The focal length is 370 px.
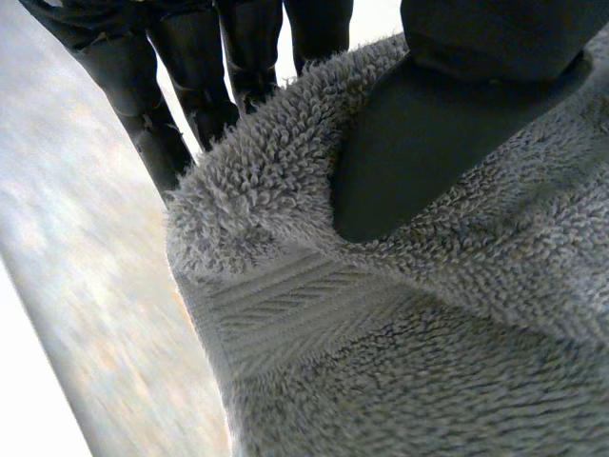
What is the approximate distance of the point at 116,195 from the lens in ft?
2.291

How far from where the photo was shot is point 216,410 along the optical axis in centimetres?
56.4

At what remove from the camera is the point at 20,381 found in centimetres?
60.2

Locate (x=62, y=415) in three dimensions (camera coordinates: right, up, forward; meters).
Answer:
(-0.380, -0.288, 0.579)

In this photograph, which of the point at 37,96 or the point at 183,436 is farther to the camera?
the point at 37,96

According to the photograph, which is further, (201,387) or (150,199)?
(150,199)

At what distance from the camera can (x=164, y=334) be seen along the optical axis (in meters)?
0.609

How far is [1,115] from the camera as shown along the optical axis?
77.2cm

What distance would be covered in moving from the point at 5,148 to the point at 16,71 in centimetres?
18.6

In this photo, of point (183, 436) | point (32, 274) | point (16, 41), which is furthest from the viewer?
point (16, 41)

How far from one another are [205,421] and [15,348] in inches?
13.79

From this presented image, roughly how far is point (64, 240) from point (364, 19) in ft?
2.427

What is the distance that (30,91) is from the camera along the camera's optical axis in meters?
0.786

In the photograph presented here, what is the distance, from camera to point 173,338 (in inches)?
23.84

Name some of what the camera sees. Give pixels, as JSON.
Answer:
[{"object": "towel", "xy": [399, 333]}]

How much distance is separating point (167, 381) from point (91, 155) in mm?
460

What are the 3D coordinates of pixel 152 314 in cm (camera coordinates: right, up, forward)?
(-25.5, -13.9, 62.1)

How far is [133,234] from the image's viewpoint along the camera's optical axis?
0.671 meters
